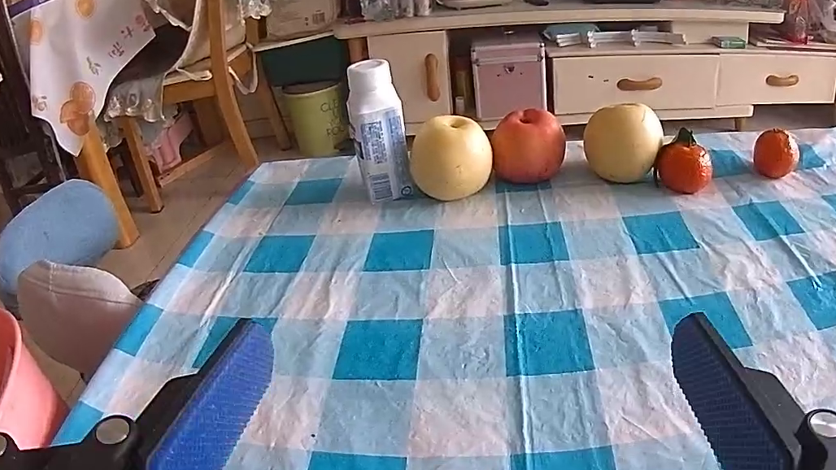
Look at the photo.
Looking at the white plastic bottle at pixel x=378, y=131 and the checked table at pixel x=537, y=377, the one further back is the white plastic bottle.
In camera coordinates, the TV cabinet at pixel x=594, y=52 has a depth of 1.443 metres.
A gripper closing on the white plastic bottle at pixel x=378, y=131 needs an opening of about 0.048 metres.
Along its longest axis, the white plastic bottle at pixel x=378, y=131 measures 0.140 metres.
